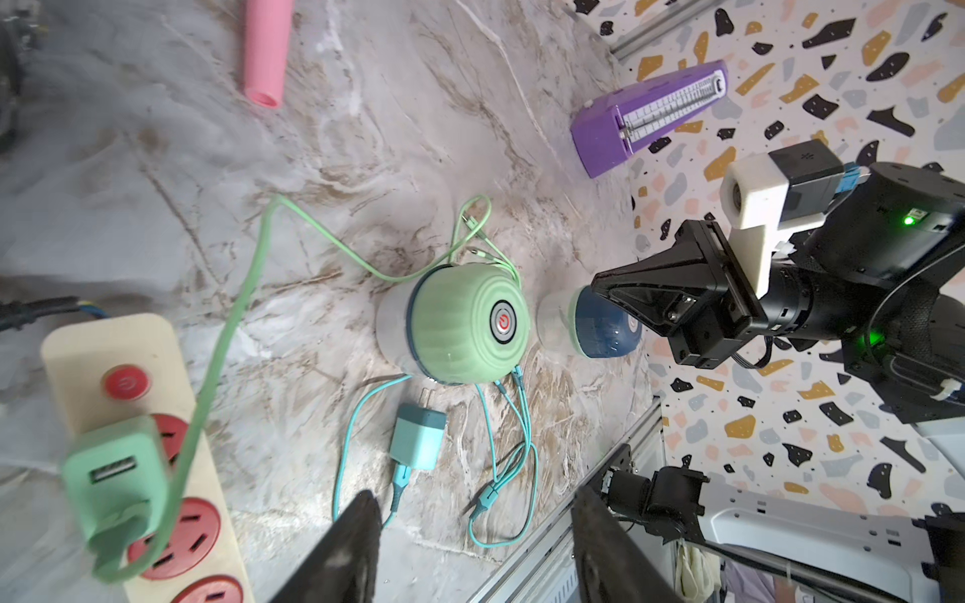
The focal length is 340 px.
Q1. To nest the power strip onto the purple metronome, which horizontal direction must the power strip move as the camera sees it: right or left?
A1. Right.

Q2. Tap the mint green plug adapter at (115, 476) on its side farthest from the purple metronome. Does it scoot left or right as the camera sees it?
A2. Right.

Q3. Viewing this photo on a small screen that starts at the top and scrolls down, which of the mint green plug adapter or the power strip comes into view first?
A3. The power strip.

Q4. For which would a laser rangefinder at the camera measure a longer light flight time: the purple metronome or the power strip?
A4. The purple metronome.

